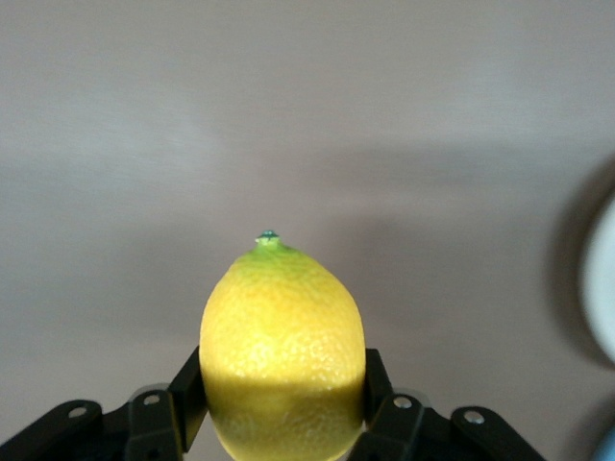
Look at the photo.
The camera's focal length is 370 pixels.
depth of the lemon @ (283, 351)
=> 11.7 cm
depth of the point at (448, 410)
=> 31.0 cm
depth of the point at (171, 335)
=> 28.4 cm
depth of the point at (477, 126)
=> 26.4 cm
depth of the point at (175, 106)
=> 25.0 cm
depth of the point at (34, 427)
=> 9.8 cm
